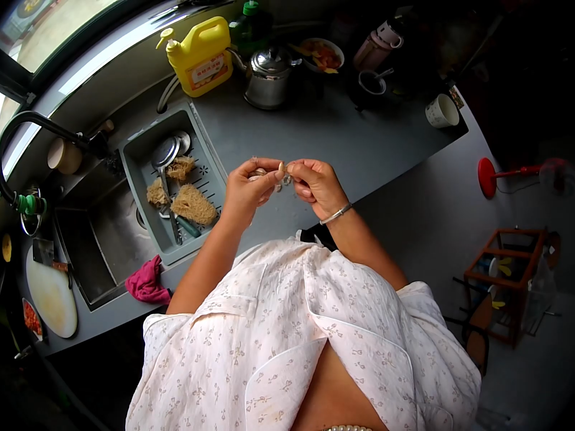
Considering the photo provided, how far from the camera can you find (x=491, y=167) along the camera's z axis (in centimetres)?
164.5

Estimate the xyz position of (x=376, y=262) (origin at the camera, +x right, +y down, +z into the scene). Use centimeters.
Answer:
(14.8, 7.8, 34.2)

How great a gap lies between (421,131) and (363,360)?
78.4 cm

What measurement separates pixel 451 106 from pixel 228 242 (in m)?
0.831

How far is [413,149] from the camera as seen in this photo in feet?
2.100

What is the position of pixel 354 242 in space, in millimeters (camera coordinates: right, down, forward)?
(111, 45, 353)

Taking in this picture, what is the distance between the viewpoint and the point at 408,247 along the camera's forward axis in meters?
1.629

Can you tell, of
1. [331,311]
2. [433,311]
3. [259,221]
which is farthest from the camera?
[259,221]

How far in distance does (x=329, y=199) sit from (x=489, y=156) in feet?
8.733

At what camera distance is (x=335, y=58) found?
1.726 feet

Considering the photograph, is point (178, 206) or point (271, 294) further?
point (178, 206)

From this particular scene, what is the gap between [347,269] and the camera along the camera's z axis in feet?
0.916

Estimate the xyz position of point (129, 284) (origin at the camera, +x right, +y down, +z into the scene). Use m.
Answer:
(-0.436, 0.192, 0.478)

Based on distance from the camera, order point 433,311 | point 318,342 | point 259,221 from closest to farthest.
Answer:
1. point 318,342
2. point 433,311
3. point 259,221

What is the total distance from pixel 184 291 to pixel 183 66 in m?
0.462

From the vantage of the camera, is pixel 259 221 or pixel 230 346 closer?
pixel 230 346

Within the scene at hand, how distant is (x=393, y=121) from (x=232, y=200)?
0.595 metres

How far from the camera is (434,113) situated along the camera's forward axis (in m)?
0.594

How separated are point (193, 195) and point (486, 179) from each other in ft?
8.577

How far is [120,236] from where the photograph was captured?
734mm

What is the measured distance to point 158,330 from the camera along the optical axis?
9.94 inches

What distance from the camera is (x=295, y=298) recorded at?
0.753 feet

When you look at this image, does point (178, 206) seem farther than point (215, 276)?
Yes
